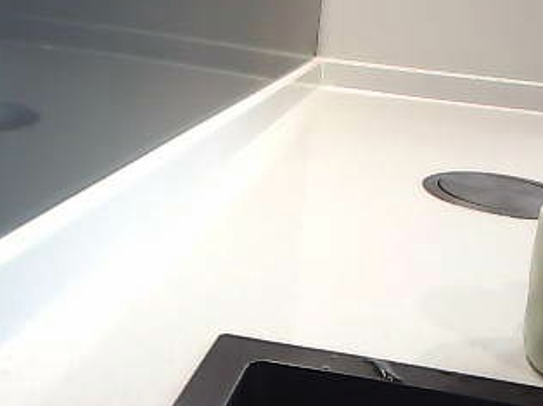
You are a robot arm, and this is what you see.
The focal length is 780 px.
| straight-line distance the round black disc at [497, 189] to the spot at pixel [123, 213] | 43.7 cm |
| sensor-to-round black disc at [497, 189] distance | 83.8 cm |
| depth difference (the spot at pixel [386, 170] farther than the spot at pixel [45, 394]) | 47.5 cm |
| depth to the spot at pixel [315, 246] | 63.4 cm |
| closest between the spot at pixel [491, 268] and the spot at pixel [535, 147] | The spot at pixel [491, 268] |
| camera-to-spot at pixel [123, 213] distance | 57.9 cm |
